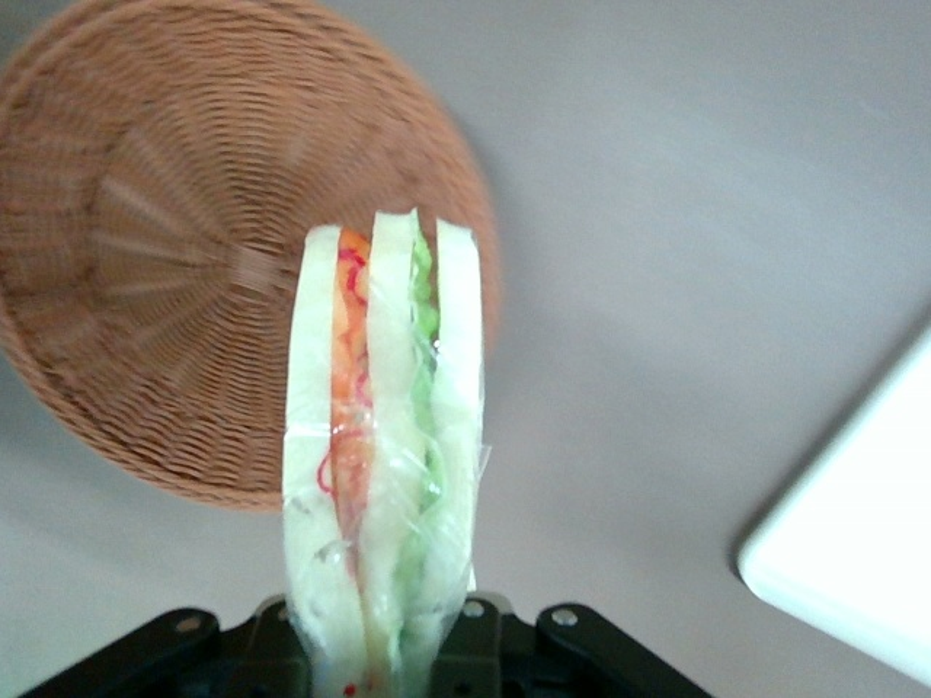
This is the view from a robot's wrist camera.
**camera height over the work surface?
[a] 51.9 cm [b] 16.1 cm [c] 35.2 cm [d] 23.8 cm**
[c]

